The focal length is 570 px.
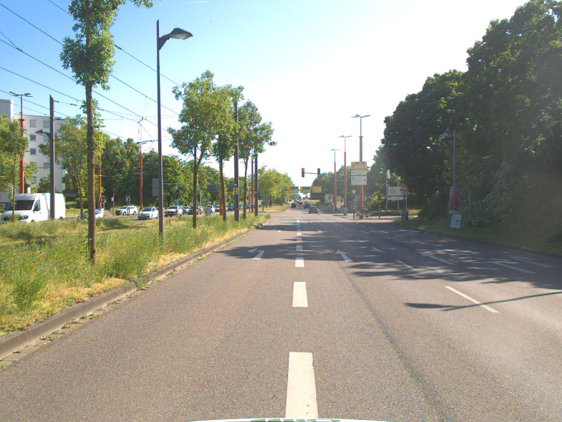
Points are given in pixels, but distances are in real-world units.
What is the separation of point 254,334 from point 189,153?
14844mm

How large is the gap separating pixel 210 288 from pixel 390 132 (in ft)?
147

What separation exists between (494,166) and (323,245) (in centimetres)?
2485

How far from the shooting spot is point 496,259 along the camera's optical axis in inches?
712

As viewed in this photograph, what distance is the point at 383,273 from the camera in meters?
13.8

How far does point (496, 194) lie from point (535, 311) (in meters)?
31.7

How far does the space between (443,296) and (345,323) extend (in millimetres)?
3223

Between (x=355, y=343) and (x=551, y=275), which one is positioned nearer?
(x=355, y=343)

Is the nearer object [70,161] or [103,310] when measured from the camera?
[103,310]

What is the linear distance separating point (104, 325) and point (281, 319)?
238cm

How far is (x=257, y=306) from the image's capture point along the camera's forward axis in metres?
9.00

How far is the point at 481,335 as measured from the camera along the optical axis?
709 cm

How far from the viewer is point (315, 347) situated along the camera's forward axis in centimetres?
635

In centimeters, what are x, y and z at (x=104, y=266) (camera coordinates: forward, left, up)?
(1133, 355, -106)

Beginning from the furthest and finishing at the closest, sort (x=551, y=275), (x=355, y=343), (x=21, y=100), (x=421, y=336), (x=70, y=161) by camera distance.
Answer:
(x=21, y=100) > (x=70, y=161) > (x=551, y=275) > (x=421, y=336) > (x=355, y=343)

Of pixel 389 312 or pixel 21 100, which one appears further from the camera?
pixel 21 100

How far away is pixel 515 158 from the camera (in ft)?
95.5

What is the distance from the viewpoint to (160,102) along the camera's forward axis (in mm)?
16094

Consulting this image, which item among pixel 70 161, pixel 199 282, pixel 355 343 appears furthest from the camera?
pixel 70 161

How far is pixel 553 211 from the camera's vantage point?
2592cm

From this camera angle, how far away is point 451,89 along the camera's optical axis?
50017 mm

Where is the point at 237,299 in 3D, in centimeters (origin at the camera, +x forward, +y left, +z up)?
(950, 72, -141)

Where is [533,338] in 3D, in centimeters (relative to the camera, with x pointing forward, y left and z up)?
(700, -307, -148)
